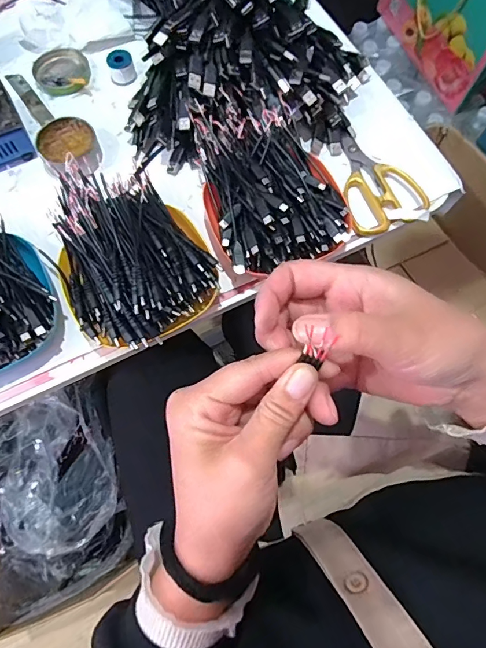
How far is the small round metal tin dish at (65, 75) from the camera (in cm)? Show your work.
Edge pixels: (31, 72), (91, 72)
Real size: about 7.3 cm
Size in pixels = 91 - 31 = 60 px
Focal length: about 430 px
Distance from the camera = focal length * real size / size in pixels = 430 * 7.3 / 60 = 52.3 cm
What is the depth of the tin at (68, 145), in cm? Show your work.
Edge pixels: (35, 145), (99, 145)
Real size: about 7.2 cm
Size in pixels = 99 - 35 = 64 px
Distance from the camera = focal length * real size / size in pixels = 430 * 7.2 / 64 = 48.4 cm
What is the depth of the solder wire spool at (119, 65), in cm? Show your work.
Edge pixels: (116, 49), (127, 85)
Real size: about 4.5 cm
Size in pixels = sqrt((127 - 116)^2 + (85 - 49)^2) = 38 px
Distance from the camera = focal length * real size / size in pixels = 430 * 4.5 / 38 = 50.9 cm
